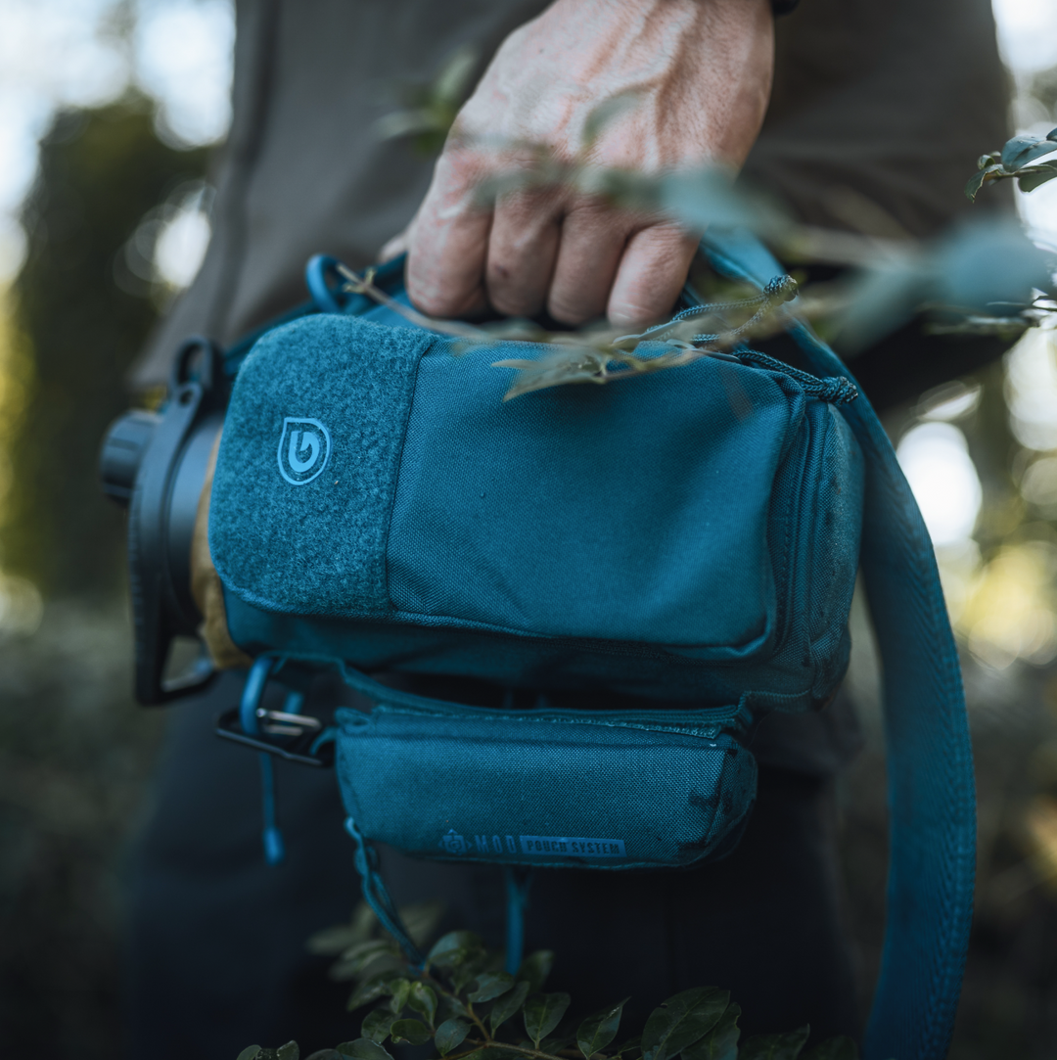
distance from camera to the front accessory pouch at x=524, y=773	382 mm.
depth excess of the surface at x=331, y=174 over the surface at x=252, y=511	159 mm.
distance from camera to the elastic cord loop at x=381, y=895	419 mm.
the blue bag main compartment at x=538, y=521 camera depth	368 mm.
camera depth of the surface at x=942, y=740	401 mm.
Distance (the elastic cord loop at x=381, y=895, the blue bag main compartment at x=538, y=521)	167 mm.
the surface at x=446, y=446 camera depth	379 mm.
